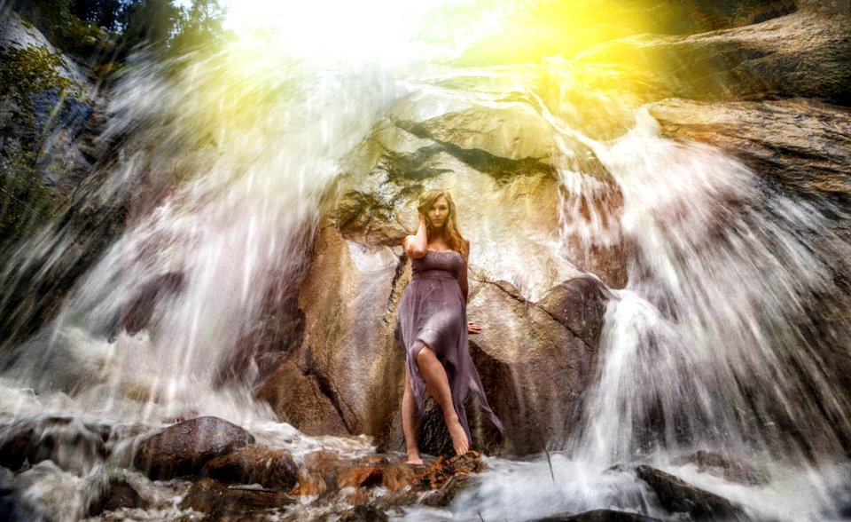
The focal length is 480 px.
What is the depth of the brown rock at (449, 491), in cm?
332.9
